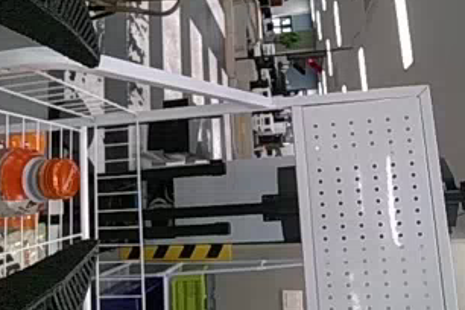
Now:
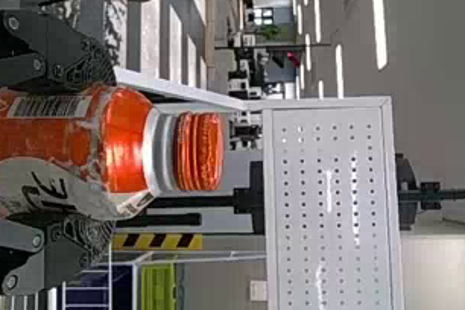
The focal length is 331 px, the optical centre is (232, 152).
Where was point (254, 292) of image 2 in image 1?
[287, 302]
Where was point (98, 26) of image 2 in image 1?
[121, 43]
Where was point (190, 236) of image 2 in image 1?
[219, 246]
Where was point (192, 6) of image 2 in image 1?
[211, 19]
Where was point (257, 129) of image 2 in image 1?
[281, 138]
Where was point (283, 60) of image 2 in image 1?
[304, 66]
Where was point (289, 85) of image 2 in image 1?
[311, 92]
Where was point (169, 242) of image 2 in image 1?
[198, 253]
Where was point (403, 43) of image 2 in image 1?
[429, 40]
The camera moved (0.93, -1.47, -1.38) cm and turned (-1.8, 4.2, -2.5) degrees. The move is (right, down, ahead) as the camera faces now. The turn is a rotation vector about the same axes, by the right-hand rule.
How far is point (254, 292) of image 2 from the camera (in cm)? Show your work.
Match in image 1: (287, 302)
Lens distortion: small
Corrected for the turn = (287, 302) rotated by (1.8, -4.2, 2.5) degrees = (256, 290)
Parallax in x = 256 - 254 = 2 px, too small to triangulate
Estimated depth: about 207.3 cm
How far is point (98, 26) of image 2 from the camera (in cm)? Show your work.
Match in image 1: (121, 43)
Lens distortion: small
Corrected for the turn = (121, 43) rotated by (1.8, -4.2, 2.5) degrees = (97, 23)
Parallax in y = 23 - 26 = -3 px, too small to triangulate
Estimated depth: about 249.8 cm
